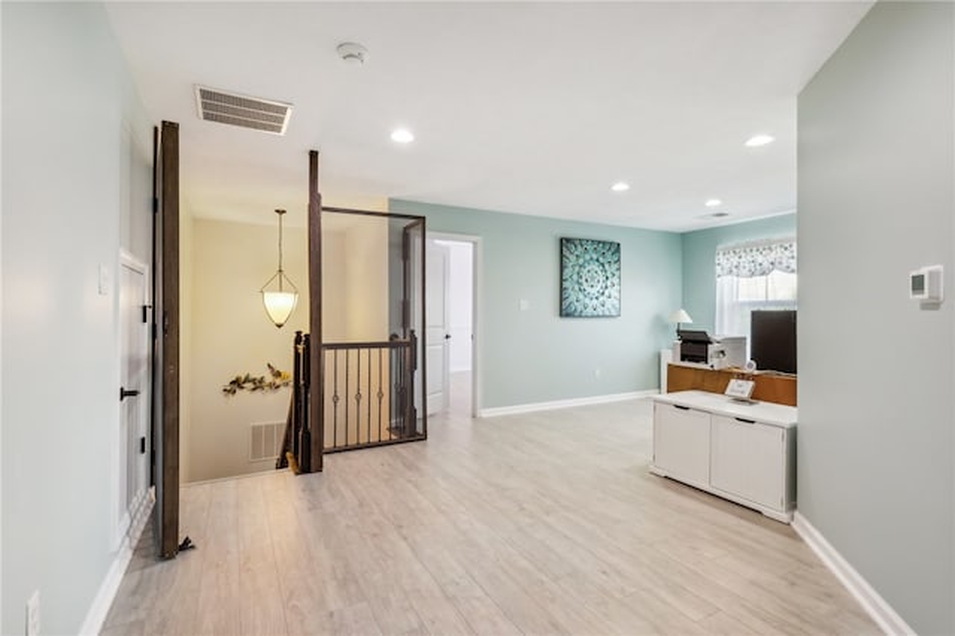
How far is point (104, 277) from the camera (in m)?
1.89
